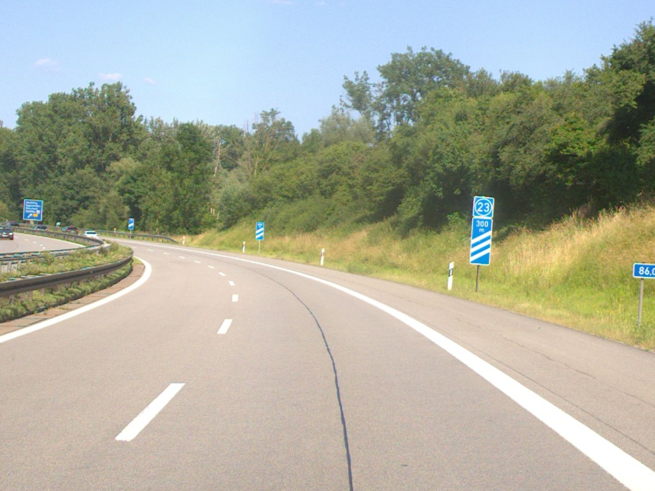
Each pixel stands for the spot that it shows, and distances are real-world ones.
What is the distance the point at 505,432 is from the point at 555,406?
98.6 inches

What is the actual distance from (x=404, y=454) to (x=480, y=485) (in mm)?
1879

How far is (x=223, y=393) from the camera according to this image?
1905cm

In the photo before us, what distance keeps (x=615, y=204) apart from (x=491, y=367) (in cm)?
5111

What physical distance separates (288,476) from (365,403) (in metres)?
5.70

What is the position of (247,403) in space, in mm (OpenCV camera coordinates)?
(-783, 1530, 18049)

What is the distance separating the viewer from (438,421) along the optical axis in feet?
52.8

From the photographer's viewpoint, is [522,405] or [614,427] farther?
[522,405]

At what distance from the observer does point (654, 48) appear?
2558 inches

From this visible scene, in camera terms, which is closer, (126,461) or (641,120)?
(126,461)

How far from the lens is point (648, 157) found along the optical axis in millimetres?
70441

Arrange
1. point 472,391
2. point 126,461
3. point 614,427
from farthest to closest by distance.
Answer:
point 472,391 > point 614,427 > point 126,461

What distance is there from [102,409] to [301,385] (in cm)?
325

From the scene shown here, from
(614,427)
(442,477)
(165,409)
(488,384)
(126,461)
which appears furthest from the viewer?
(488,384)

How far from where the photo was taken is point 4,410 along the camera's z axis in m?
17.5

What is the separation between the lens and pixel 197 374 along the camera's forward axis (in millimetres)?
22028

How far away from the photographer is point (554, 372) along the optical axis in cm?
2219

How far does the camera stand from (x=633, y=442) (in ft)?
47.1

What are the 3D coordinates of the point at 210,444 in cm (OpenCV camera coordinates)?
(-91, 153, 1436)

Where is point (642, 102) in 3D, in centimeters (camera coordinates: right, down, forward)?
(1077, -486, 6307)

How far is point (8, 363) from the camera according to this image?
80.1 ft

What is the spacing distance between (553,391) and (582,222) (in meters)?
51.6

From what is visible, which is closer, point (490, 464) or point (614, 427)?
point (490, 464)
